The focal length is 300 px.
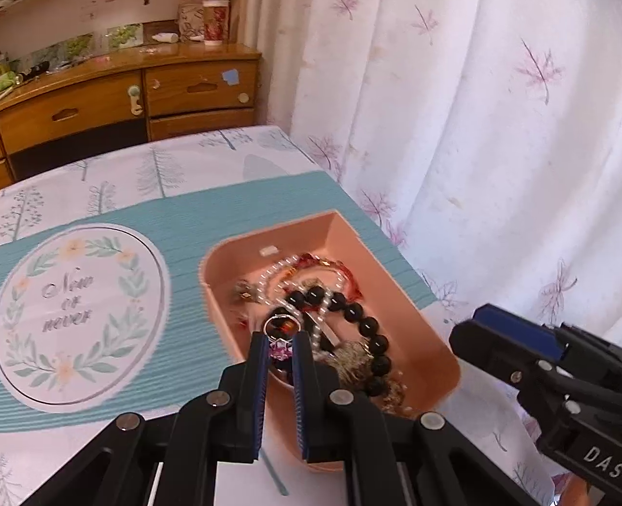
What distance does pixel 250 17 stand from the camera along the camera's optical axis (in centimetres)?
75.1

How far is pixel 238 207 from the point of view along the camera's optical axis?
317 millimetres

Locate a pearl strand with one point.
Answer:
(276, 269)

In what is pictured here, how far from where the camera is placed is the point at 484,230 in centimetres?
32.6

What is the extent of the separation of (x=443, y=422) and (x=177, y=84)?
902 millimetres

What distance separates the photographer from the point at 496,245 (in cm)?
32.3

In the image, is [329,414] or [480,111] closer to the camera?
[329,414]

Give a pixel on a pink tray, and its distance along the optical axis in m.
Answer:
[390, 288], 0.223 m

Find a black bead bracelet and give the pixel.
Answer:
(365, 325)

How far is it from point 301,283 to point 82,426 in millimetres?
214

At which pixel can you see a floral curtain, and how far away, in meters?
[505,124], 0.251 meters

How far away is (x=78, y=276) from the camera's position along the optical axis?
0.213 m

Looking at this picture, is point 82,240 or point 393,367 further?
point 82,240

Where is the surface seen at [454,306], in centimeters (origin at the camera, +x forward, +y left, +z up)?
(41.7, -22.3, -8.0)

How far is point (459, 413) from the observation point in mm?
196

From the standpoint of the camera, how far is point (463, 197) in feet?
1.081

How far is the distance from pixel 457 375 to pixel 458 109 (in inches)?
11.66

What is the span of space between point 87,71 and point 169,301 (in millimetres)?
813

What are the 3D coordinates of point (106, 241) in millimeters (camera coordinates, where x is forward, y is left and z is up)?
(248, 205, 12)

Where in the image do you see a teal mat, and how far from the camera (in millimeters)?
[47,293], 192 millimeters

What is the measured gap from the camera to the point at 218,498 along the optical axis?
12.9cm

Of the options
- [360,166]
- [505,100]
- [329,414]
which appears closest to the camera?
[329,414]
